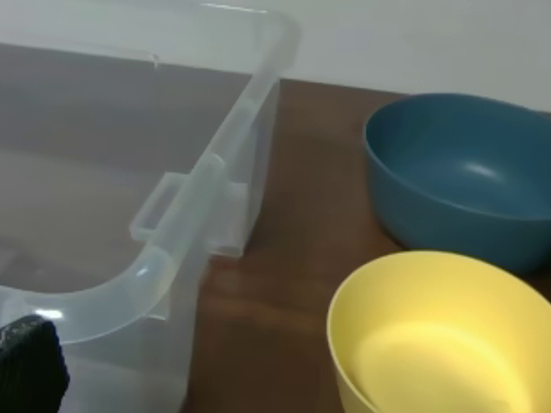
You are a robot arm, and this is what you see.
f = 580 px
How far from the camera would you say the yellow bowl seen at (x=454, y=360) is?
31 centimeters.

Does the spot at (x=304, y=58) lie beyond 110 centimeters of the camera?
No.

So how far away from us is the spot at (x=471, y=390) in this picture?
30 centimeters.

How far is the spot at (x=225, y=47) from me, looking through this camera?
38 centimeters.

